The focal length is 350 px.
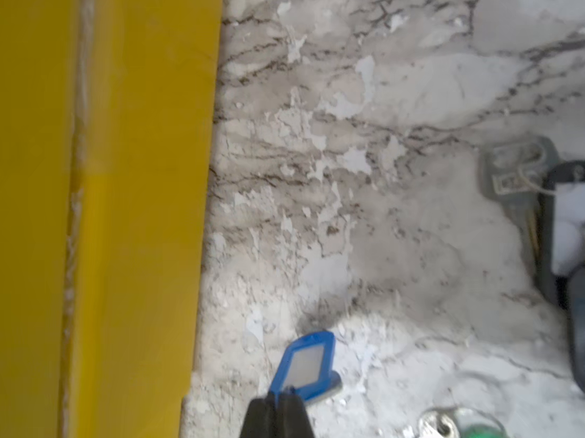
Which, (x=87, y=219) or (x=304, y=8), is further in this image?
(x=304, y=8)

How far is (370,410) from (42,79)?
0.161m

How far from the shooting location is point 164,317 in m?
0.140

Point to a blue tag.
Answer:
[304,363]

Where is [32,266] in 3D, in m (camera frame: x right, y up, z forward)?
(-0.066, -0.011, 0.085)

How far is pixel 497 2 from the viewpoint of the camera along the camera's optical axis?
0.137 m

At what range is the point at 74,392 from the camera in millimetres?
102

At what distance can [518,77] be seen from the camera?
13.6 cm

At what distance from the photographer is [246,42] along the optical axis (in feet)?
0.540

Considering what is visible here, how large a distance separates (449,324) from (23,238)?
5.74 inches

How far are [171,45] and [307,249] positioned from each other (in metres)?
0.094

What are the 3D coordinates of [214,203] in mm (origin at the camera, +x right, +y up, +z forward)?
(-39, 7, 171)

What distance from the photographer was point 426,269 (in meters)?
0.146

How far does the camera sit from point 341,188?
155 millimetres

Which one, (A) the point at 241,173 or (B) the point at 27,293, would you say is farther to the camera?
(A) the point at 241,173

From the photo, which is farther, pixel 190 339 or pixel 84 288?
pixel 190 339

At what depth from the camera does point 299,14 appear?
0.516 ft

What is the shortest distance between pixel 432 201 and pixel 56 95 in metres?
0.131
